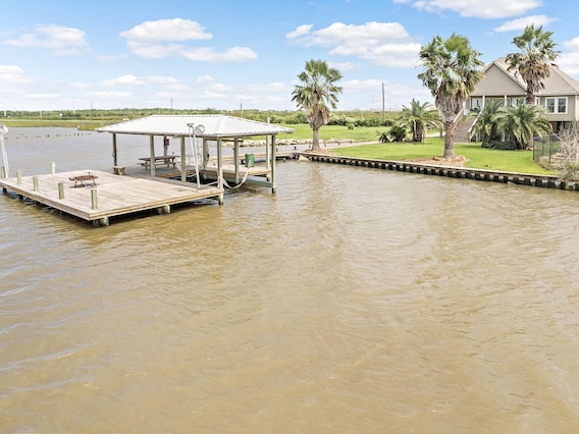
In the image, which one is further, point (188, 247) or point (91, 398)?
point (188, 247)

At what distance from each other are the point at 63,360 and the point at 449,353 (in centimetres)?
637

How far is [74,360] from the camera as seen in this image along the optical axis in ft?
26.6

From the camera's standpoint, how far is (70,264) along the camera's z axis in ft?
42.6

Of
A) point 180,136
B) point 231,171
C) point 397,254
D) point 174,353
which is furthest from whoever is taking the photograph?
point 231,171

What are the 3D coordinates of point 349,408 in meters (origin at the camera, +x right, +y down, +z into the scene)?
(0.82, 2.63, 6.80)

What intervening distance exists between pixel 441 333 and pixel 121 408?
5569mm

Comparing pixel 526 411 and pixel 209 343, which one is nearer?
pixel 526 411

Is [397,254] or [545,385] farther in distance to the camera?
[397,254]

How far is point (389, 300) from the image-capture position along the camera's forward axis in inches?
415

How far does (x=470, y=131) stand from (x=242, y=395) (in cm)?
3896

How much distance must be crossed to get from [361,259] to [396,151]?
88.5ft

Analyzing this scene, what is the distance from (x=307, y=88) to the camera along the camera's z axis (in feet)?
125

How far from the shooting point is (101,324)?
9389 mm

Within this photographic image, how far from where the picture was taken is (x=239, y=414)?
670 centimetres

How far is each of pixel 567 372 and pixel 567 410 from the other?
111 cm

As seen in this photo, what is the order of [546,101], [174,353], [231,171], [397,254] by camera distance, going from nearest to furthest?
[174,353], [397,254], [231,171], [546,101]

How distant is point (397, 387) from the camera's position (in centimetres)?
730

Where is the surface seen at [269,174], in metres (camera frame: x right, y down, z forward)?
(-1.13, -2.41, 28.15)

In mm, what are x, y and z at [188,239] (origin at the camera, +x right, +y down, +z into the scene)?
(-3197, 723, 15635)

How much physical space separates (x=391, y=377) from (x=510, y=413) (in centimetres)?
169

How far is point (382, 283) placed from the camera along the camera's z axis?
1148 centimetres

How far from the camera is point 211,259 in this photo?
44.7ft
